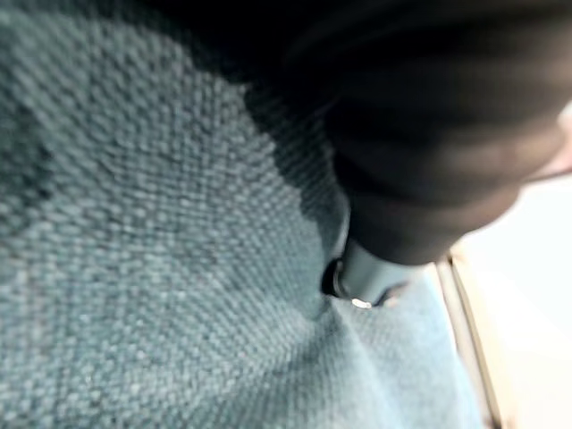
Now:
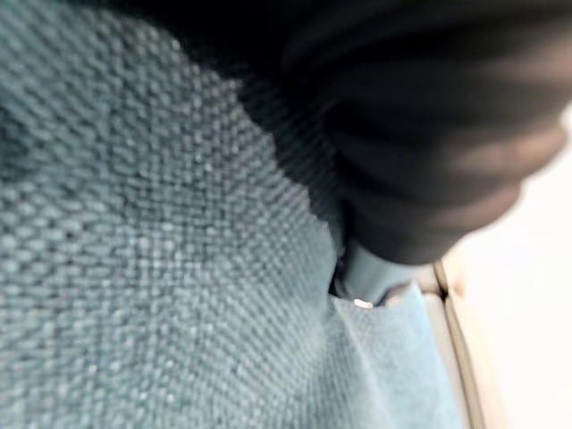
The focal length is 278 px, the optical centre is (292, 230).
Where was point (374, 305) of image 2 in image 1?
on the gripper
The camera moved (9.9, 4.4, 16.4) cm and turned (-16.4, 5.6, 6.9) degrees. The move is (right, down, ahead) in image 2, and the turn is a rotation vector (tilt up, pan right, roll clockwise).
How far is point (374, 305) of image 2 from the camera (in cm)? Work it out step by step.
Same point in image 1: it moves with the camera, so can't triangulate
Depth ≈ 9.4 cm
